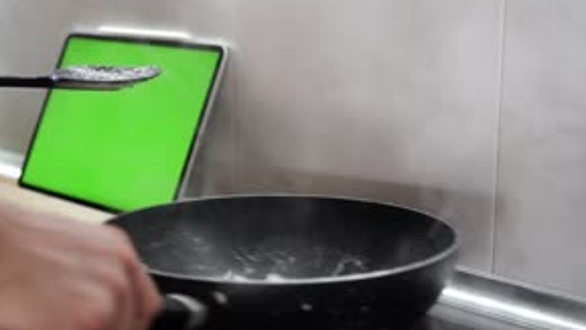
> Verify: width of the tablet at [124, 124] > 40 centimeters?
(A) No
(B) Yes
(A) No
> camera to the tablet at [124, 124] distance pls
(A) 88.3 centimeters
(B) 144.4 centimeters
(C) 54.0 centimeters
(B) 144.4 centimeters
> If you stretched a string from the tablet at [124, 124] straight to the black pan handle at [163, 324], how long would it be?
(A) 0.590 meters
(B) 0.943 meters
(A) 0.590 meters
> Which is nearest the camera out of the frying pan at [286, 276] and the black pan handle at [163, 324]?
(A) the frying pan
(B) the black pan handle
(B) the black pan handle
